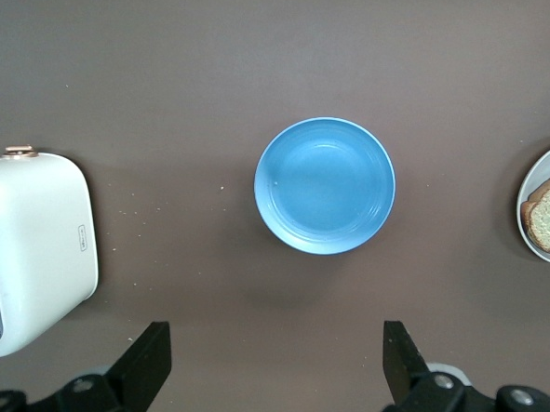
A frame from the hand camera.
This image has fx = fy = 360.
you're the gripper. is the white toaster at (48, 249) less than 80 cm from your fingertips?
yes
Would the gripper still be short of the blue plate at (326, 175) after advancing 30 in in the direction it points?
no
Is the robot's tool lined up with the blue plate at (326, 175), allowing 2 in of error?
no
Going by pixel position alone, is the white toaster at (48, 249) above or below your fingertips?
above
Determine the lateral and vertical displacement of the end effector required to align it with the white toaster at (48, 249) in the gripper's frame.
left 30.2 cm / down 3.2 cm
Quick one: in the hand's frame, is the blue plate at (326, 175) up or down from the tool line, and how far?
up 5.6 cm
